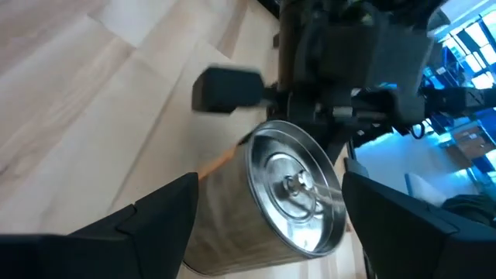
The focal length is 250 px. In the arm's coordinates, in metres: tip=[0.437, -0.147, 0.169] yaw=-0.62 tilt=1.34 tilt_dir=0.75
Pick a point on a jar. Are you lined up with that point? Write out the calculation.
Jar: pixel (294, 186)
Spot straight below the gripper: (233, 217)
Gap right in the picture: about 0.022 m
Gap up in the picture: about 0.017 m
Picture right, in the arm's axes = (cos(yaw), sin(yaw)) = (cos(-0.62), sin(-0.62)) = (0.814, -0.581)
Picture up, in the arm's axes = (-sin(yaw), cos(yaw)) = (0.581, 0.814)
Move = gap right * picture right + gap up * picture up = 0.022 * (0.814, -0.581) + 0.017 * (0.581, 0.814) = (0.028, 0.001) m
Goal = tip + move = (0.437, -0.147) + (0.028, 0.001) = (0.465, -0.146) m
Distance to move = sqrt(0.028^2 + 0.001^2) = 0.028 m
Lined up (within 0.02 m)? 0.028 >= 0.02, so no
